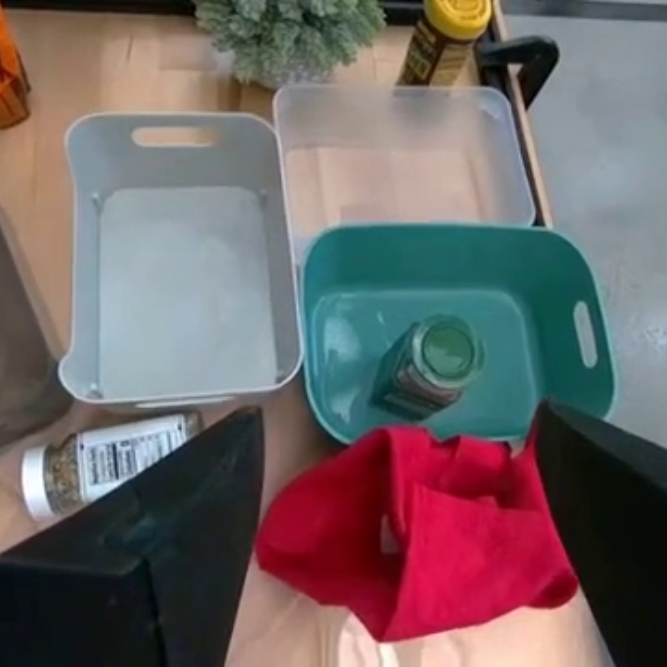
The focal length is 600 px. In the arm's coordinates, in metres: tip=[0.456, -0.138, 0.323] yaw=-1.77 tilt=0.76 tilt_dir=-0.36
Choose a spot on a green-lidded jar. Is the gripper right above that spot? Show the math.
Green-lidded jar: at (434, 362)
Going straight down, the gripper lands at: (286, 540)
Error right in the image ≈ 0.075 m
Error up in the image ≈ 0.091 m
Image right, in the arm's axes = (cos(yaw), sin(yaw)) = (cos(-1.77), sin(-1.77)) = (-0.198, -0.980)
Image up, in the arm's axes = (-sin(yaw), cos(yaw)) = (0.980, -0.198)
Move = error right × image right + error up × image up = 0.075 × (-0.198, -0.980) + 0.091 × (0.980, -0.198) = (0.074, -0.092) m
Goal = tip + move = (0.456, -0.138) + (0.074, -0.092) = (0.530, -0.230) m
Distance to move = √(0.074² + (-0.092)²) = 0.118 m
Lined up (within 0.02 m)? 0.118 ≥ 0.02, so no
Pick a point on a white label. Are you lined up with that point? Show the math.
White label: at (121, 451)
Going straight down, the gripper lands at: (286, 540)
Error right in the image ≈ -0.103 m
Error up in the image ≈ 0.049 m
Image right, in the arm's axes = (cos(yaw), sin(yaw)) = (cos(-1.77), sin(-1.77)) = (-0.198, -0.980)
Image up, in the arm's axes = (-sin(yaw), cos(yaw)) = (0.980, -0.198)
Move = error right × image right + error up × image up = -0.103 × (-0.198, -0.980) + 0.049 × (0.980, -0.198) = (0.068, 0.091) m
Goal = tip + move = (0.456, -0.138) + (0.068, 0.091) = (0.524, -0.047) m
Distance to move = √(0.068² + 0.091²) = 0.114 m
Lined up (within 0.02 m)? 0.114 ≥ 0.02, so no
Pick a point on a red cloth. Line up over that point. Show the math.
Red cloth: at (408, 530)
Going straight down, the gripper lands at: (286, 540)
Error right in the image ≈ 0.062 m
Error up in the image ≈ 0.001 m
Image right, in the arm's axes = (cos(yaw), sin(yaw)) = (cos(-1.77), sin(-1.77)) = (-0.198, -0.980)
Image up, in the arm's axes = (-sin(yaw), cos(yaw)) = (0.980, -0.198)
Move = error right × image right + error up × image up = 0.062 × (-0.198, -0.980) + 0.001 × (0.980, -0.198) = (-0.011, -0.061) m
Goal = tip + move = (0.456, -0.138) + (-0.011, -0.061) = (0.445, -0.199) m
Distance to move = √((-0.011)² + (-0.061)²) = 0.062 m
Already lined up (within 0.02 m)? 0.062 ≥ 0.02, so no
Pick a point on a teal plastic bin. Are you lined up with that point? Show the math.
Teal plastic bin: at (391, 275)
Going straight down, the gripper lands at: (286, 540)
Error right in the image ≈ 0.074 m
Error up in the image ≈ 0.190 m
Image right, in the arm's axes = (cos(yaw), sin(yaw)) = (cos(-1.77), sin(-1.77)) = (-0.198, -0.980)
Image up, in the arm's axes = (-sin(yaw), cos(yaw)) = (0.980, -0.198)
Move = error right × image right + error up × image up = 0.074 × (-0.198, -0.980) + 0.190 × (0.980, -0.198) = (0.172, -0.110) m
Goal = tip + move = (0.456, -0.138) + (0.172, -0.110) = (0.628, -0.248) m
Distance to move = √(0.172² + (-0.110)²) = 0.204 m
Lined up (within 0.02 m)? 0.204 ≥ 0.02, so no
